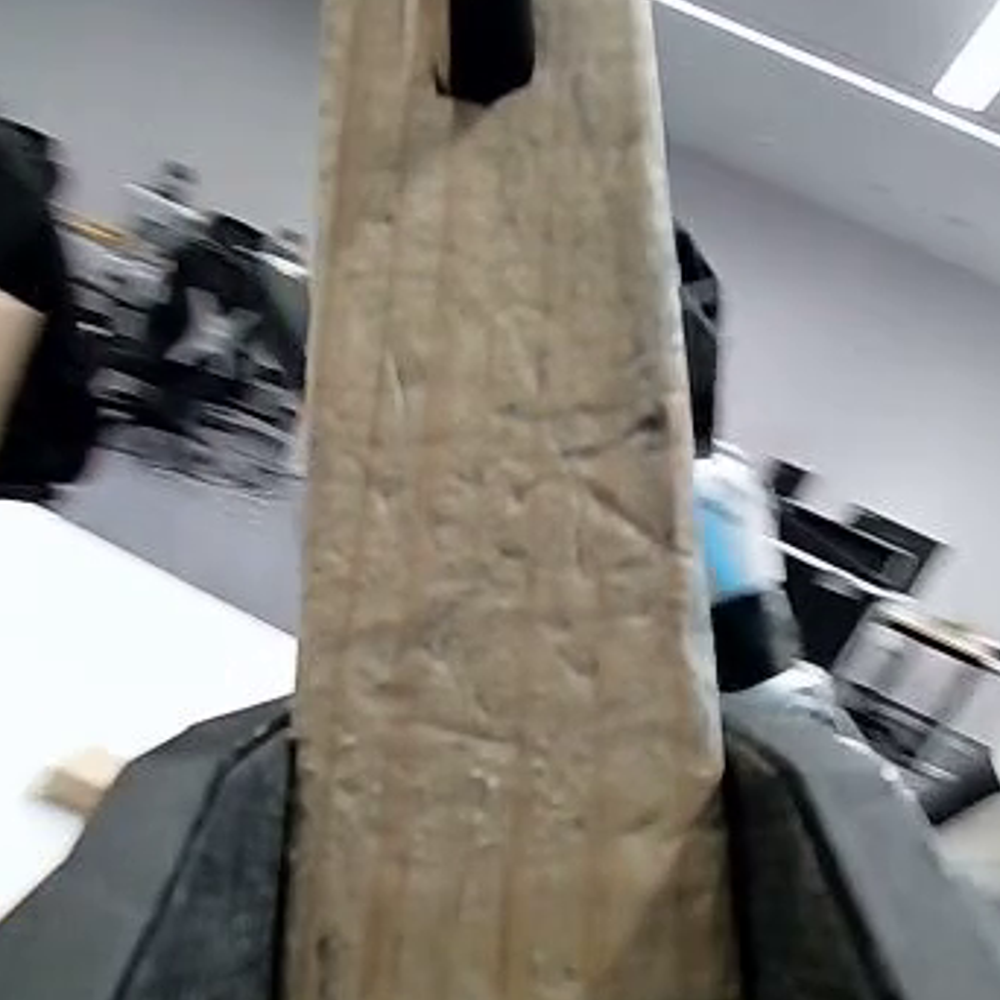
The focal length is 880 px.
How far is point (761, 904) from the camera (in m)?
0.072
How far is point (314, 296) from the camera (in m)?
0.098
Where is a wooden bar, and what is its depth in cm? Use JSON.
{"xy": [507, 861], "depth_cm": 7.8}
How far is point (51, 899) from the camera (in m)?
0.060
